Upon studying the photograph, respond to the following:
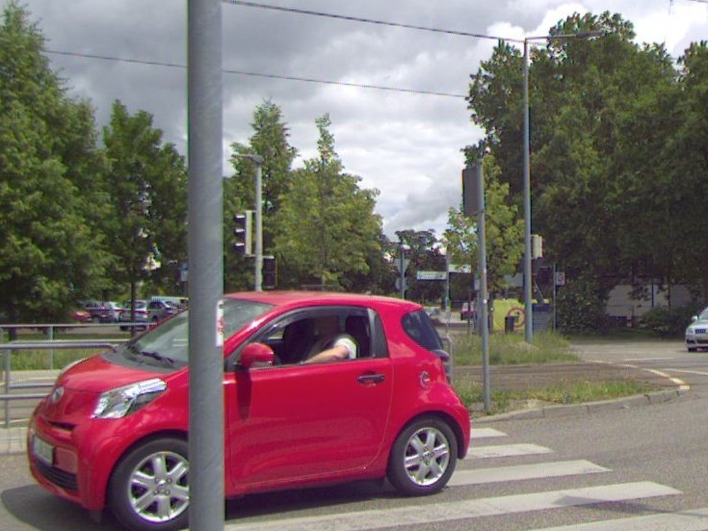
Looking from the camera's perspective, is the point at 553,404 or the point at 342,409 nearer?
the point at 342,409

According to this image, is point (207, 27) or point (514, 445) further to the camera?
point (514, 445)

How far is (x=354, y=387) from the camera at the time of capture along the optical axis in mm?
6674

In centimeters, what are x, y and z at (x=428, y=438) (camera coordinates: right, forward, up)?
(57, 705, -124)

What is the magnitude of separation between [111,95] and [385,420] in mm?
36187

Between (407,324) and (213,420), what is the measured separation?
5.94 ft

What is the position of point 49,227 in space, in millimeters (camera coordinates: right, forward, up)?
(-7948, 26171, 931)

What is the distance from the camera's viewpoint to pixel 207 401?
6.23 metres

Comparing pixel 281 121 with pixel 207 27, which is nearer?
pixel 207 27

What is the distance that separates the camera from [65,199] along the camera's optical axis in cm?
2678

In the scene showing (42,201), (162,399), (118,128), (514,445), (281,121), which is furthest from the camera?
(118,128)

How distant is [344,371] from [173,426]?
1223 mm

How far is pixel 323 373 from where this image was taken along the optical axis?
6.56 metres

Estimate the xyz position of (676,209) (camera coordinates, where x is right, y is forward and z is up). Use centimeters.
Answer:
(1499, 4272, 250)

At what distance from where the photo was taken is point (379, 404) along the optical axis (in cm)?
681

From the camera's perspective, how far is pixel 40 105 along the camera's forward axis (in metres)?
26.9

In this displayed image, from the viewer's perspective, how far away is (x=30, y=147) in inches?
1043

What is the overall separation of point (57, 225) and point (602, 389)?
1727 cm

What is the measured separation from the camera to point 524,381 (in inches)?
517

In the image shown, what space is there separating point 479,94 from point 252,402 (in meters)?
66.8

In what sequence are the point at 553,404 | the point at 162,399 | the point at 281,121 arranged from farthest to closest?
the point at 281,121, the point at 553,404, the point at 162,399

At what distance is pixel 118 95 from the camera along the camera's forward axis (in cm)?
3869

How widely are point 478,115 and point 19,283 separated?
48.6 m
